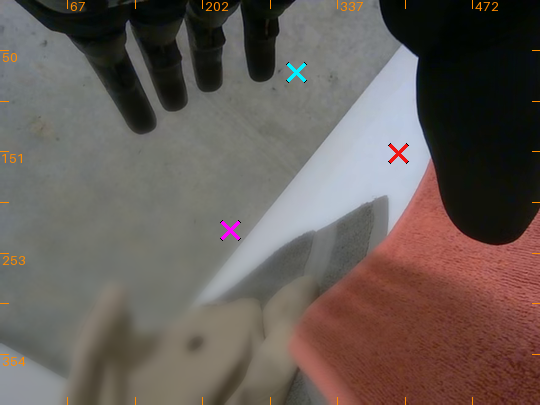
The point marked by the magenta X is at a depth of 67 cm.
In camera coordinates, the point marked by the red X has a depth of 40 cm.
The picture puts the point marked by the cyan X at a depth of 69 cm.
